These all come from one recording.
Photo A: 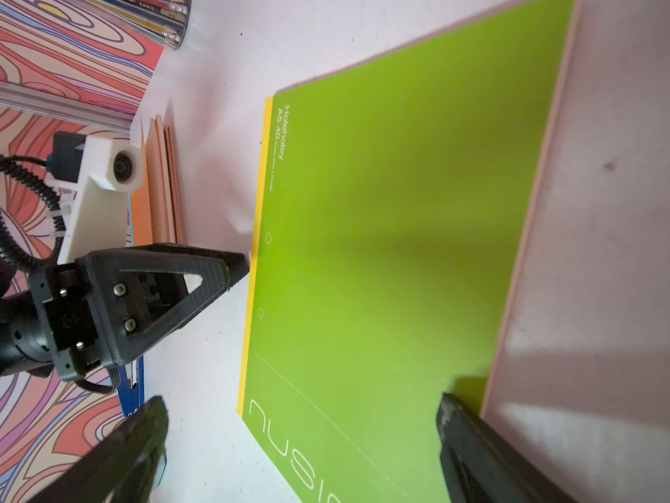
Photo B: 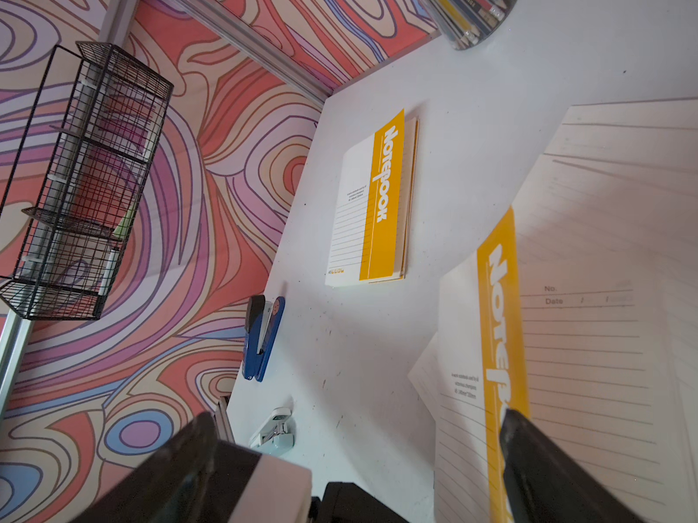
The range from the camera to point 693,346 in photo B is 14 centimeters.
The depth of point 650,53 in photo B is 20 centimeters.
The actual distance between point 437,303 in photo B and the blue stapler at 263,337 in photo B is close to 38 centimeters.
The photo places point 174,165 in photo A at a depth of 36 centimeters.
